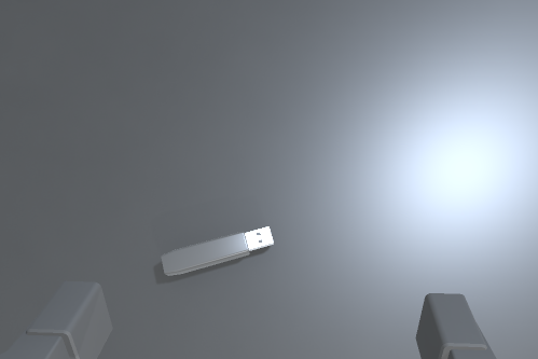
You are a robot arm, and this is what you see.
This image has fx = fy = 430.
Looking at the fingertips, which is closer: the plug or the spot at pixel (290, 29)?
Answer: plug
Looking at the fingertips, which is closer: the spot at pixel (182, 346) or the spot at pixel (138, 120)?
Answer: spot at pixel (182, 346)
